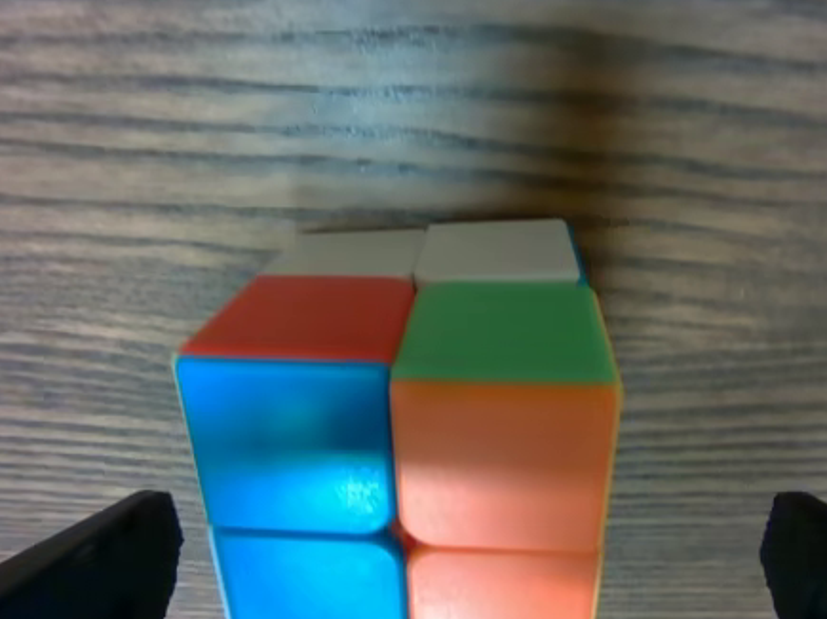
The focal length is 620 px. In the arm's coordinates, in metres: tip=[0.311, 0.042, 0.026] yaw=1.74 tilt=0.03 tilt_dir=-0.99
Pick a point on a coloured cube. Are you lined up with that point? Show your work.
Coloured cube: pixel (312, 589)
Going straight down, the gripper lands at: (460, 529)
Offset right in the picture ≈ -0.019 m
Offset up in the picture ≈ 0.004 m
Picture right, in the arm's axes = (cos(yaw), sin(yaw)) = (cos(1.74), sin(1.74)) = (-0.168, 0.986)
Picture up, in the arm's axes = (-sin(yaw), cos(yaw)) = (-0.986, -0.168)
Move = offset right · picture right + offset up · picture up = -0.019 · (-0.168, 0.986) + 0.004 · (-0.986, -0.168) = (-0.001, -0.019) m
New position = tip + move = (0.311, 0.042) + (-0.001, -0.019) = (0.310, 0.023) m
Distance to move = √((-0.001)² + (-0.019)²) = 0.019 m
Lined up (within 0.02 m)? 0.019 < 0.02, so yes
